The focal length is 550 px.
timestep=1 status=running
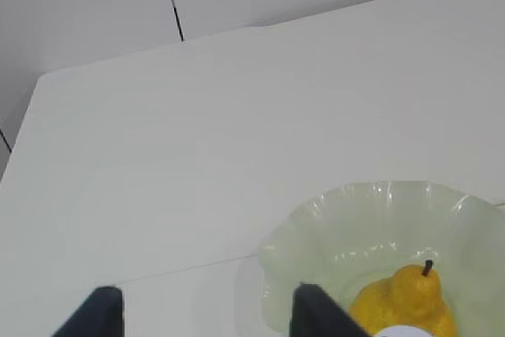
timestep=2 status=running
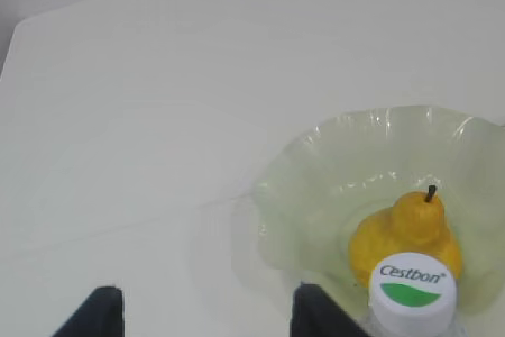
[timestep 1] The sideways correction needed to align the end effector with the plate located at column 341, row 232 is 13.2 cm right.
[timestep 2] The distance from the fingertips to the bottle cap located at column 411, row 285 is 12.6 cm.
